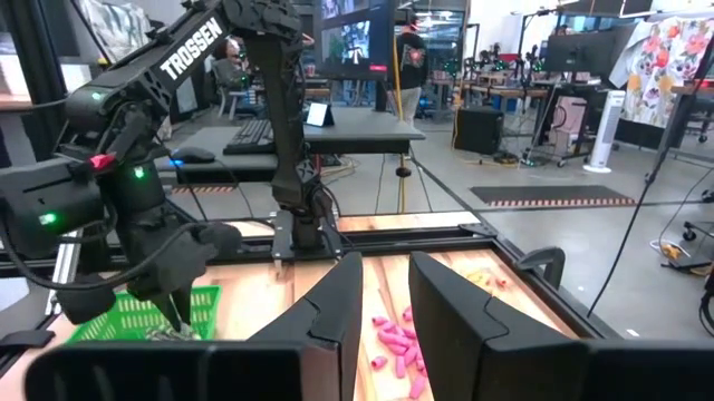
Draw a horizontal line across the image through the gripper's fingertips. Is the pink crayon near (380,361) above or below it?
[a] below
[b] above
a
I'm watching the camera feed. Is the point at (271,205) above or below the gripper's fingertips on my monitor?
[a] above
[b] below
a
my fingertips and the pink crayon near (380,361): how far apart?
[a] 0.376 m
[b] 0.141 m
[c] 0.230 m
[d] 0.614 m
a
